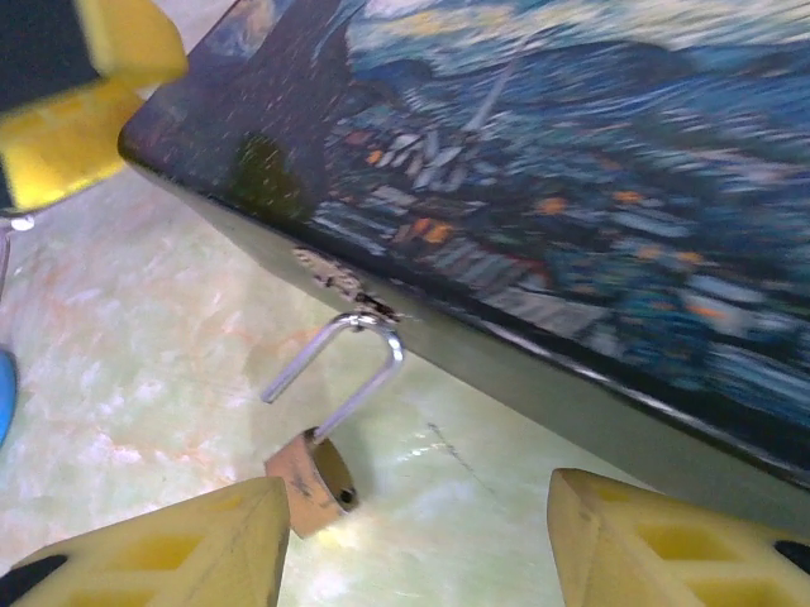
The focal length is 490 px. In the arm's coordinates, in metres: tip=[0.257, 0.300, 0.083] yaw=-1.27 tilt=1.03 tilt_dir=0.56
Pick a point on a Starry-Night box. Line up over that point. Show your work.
Starry-Night box: pixel (570, 165)
Spot straight below the gripper: (510, 533)
Gap right in the image ≈ 0.040 m
Gap up in the image ≈ 0.057 m
Image right, in the arm's axes = (cos(yaw), sin(yaw)) = (cos(-1.27), sin(-1.27)) = (0.296, -0.955)
Image up, in the arm's axes = (-sin(yaw), cos(yaw)) = (0.955, 0.296)
Move = gap right · image right + gap up · image up = 0.040 · (0.296, -0.955) + 0.057 · (0.955, 0.296) = (0.066, -0.021) m
Target = tip + move = (0.257, 0.300) + (0.066, -0.021) = (0.323, 0.279) m
Length of the move = √(0.066² + (-0.021)²) = 0.069 m
Lined up to begin with (within 0.02 m)? 0.069 ≥ 0.02, so no
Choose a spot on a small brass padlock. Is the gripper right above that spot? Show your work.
Small brass padlock: pixel (308, 482)
Spot straight below the gripper: (510, 533)
Gap right in the image ≈ -0.061 m
Gap up in the image ≈ 0.017 m
Image right, in the arm's axes = (cos(yaw), sin(yaw)) = (cos(-1.27), sin(-1.27)) = (0.296, -0.955)
Image up, in the arm's axes = (-sin(yaw), cos(yaw)) = (0.955, 0.296)
Move = gap right · image right + gap up · image up = -0.061 · (0.296, -0.955) + 0.017 · (0.955, 0.296) = (-0.002, 0.063) m
Target = tip + move = (0.257, 0.300) + (-0.002, 0.063) = (0.255, 0.363) m
Length of the move = √((-0.002)² + 0.063²) = 0.063 m
Lined up (within 0.02 m)? 0.063 ≥ 0.02, so no
